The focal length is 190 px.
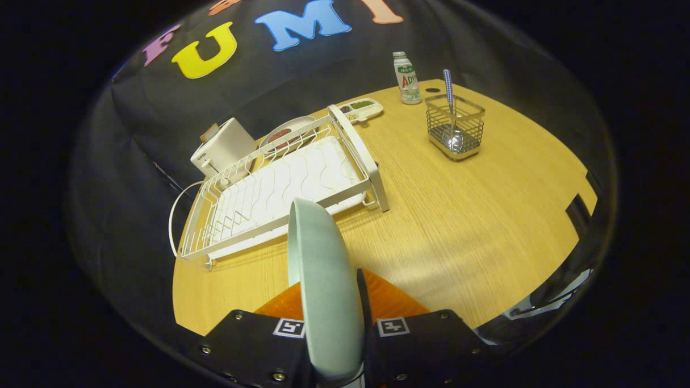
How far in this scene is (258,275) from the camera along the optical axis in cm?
26.7

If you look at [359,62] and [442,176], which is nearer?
[442,176]

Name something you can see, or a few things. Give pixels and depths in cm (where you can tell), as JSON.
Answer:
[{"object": "small white compartment tray", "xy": [359, 108], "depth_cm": 53.5}, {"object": "wooden worktop", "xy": [460, 226], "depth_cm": 20.8}, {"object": "plate", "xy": [322, 282], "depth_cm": 7.3}, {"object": "square wire basket", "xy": [454, 127]}, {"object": "white boxy appliance", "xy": [221, 146], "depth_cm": 38.2}, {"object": "dish rack", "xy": [273, 197], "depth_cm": 37.2}]

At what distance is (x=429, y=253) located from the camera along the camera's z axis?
0.201 meters

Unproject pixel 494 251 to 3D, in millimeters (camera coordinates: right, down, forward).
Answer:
(182, 79, 161)

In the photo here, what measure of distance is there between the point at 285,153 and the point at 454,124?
0.396 meters

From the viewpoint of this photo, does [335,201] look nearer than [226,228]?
Yes

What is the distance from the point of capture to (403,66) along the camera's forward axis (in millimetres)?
368

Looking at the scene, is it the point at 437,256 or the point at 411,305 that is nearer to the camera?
the point at 411,305

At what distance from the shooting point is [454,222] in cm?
21.5

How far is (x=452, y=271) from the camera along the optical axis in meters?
0.171

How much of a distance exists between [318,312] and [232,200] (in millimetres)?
461

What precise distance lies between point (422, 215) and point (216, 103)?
86.4 centimetres

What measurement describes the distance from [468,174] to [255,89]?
79.5cm

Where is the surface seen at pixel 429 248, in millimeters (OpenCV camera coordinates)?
(105, 77, 205)

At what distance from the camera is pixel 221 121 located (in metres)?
0.622

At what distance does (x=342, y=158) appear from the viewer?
1.240ft

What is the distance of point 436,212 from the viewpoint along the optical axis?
0.237m
